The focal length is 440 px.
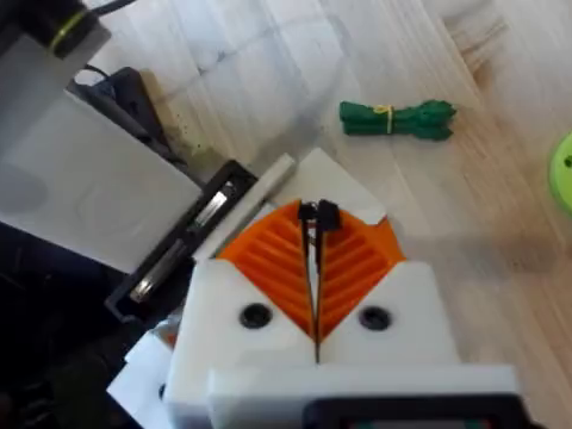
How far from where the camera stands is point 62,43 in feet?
0.46

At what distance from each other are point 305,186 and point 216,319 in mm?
104

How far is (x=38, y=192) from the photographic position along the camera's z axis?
6.70 inches

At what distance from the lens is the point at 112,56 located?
472 millimetres

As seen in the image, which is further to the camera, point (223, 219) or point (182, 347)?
point (223, 219)

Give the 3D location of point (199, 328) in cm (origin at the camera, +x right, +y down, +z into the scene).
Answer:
(-2.6, 3.5, 13.4)

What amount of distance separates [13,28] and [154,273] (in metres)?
0.12

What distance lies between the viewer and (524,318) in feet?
1.18

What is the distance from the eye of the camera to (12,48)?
0.14 m

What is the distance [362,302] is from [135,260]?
120 millimetres

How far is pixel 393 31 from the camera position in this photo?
15.74 inches

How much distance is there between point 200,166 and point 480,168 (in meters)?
0.26

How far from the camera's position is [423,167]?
15.23 inches

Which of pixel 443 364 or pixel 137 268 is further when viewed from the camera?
pixel 137 268

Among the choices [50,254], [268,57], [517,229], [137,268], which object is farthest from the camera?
[50,254]

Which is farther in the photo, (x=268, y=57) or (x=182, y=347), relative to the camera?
(x=268, y=57)

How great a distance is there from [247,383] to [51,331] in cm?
149.7

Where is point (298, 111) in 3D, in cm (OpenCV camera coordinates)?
(1.2, -9.9, 41.7)

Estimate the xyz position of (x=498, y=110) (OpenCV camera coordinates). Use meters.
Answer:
(0.187, -0.092, 0.375)

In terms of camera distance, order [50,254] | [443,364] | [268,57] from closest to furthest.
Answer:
[443,364] < [268,57] < [50,254]

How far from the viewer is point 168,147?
17.62 inches

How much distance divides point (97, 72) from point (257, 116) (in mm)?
185

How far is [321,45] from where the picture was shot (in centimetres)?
41.6
